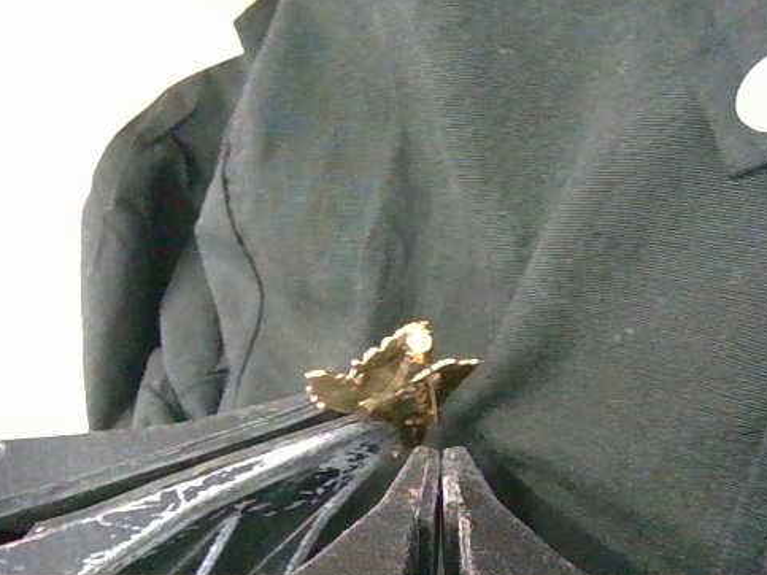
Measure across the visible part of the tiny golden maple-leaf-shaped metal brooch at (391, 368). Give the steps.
True span ≈ 2.3 cm
Opposite edges: (359, 412), (425, 323)
Span in the image = √((425 − 359)² + (412 − 323)²) = 111 px
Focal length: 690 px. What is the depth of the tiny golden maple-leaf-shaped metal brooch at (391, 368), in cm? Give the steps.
Distance = focal length × true span / span in the image = 690 × 2.3 / 111 = 14.3 cm
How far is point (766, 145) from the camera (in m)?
0.097
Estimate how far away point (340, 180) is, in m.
0.181
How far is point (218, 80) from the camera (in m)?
0.256
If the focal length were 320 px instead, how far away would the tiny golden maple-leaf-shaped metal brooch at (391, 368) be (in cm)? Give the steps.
Distance = focal length × true span / span in the image = 320 × 2.3 / 111 = 6.6 cm
